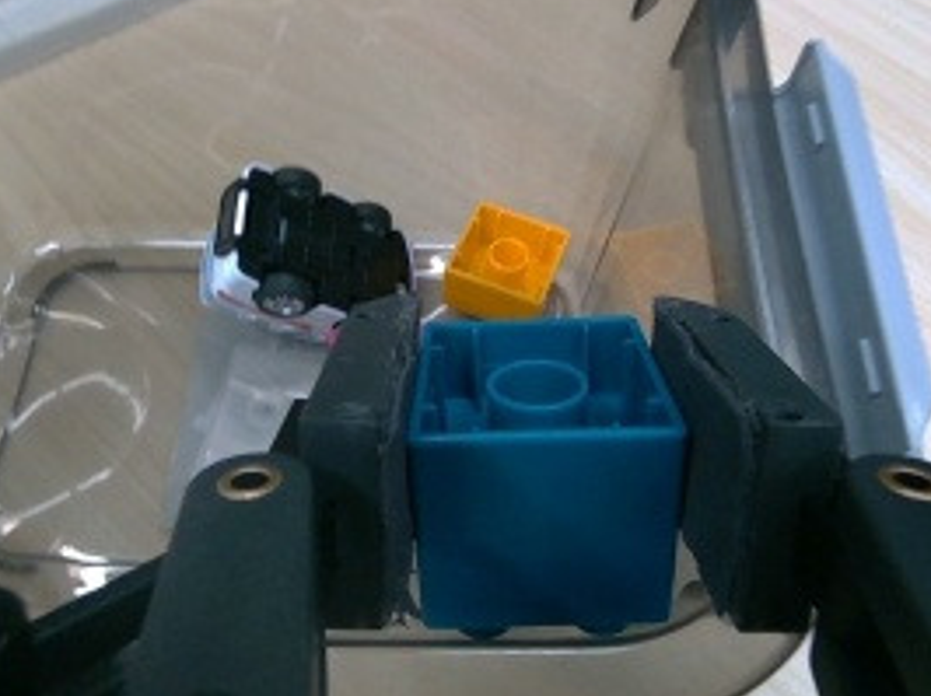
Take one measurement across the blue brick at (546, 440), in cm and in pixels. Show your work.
Real span ≈ 3.8 cm
Edge pixels: (546, 323), (546, 624)
Span in the image = 624 - 323 = 301 px
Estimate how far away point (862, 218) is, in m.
0.137
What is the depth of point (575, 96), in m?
0.209
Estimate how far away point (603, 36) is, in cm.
18.7
